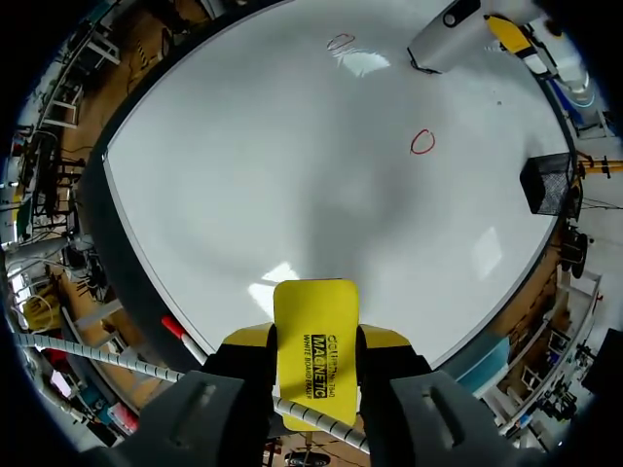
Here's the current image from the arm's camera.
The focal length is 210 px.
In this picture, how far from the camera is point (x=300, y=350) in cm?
9.6
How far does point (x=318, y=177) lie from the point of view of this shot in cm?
18.7
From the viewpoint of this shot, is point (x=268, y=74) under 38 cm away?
yes
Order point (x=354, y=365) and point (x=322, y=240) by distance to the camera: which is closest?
point (x=354, y=365)
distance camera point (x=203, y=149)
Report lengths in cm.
18.4
